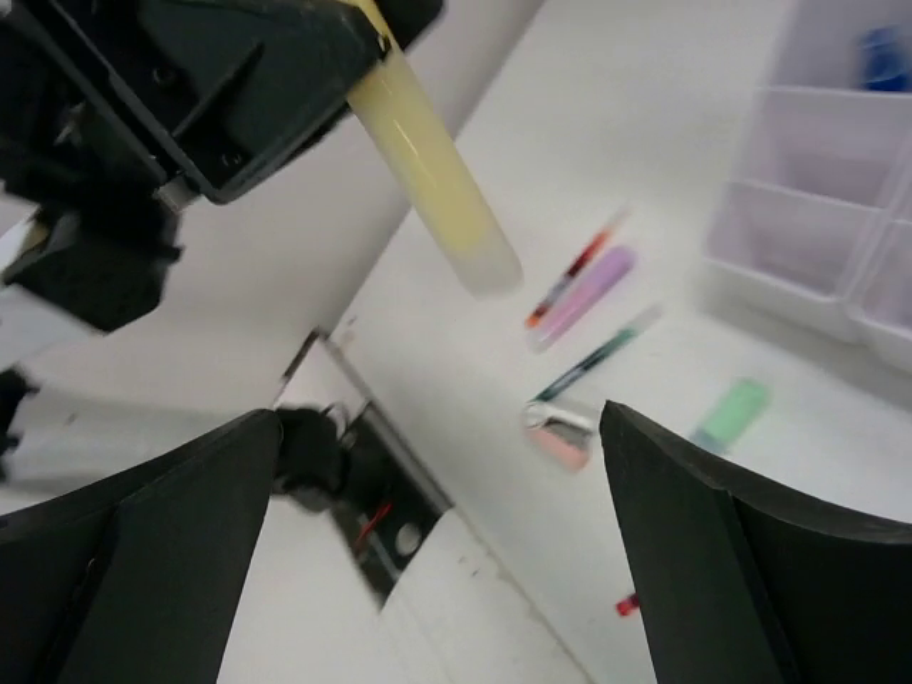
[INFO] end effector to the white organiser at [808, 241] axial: 198 millimetres
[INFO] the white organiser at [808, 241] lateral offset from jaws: 230 millimetres right
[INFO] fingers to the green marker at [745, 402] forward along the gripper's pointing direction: 128 millimetres
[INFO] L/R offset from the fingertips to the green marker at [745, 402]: 197 millimetres right
